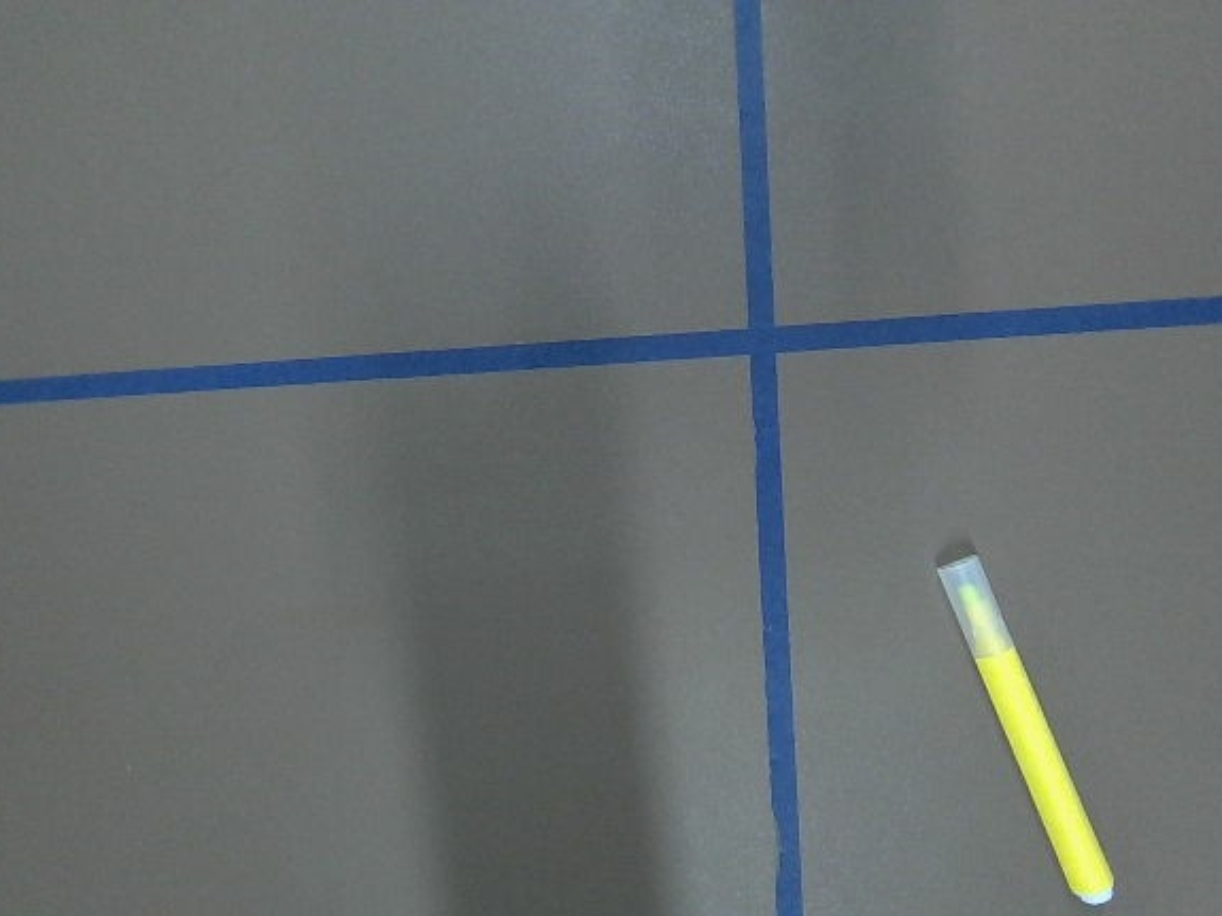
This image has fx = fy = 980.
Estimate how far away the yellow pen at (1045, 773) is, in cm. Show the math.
Real span ≈ 13.5 cm
Endpoints: (956, 561), (1100, 902)
Span in the image = √((1100 - 956)² + (902 - 561)²) = 370 px
Distance = focal length × real span / span in the image = 980 × 13.5 / 370 = 35.8 cm
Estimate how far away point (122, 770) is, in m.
0.40
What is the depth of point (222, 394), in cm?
39.4
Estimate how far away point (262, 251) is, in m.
0.39
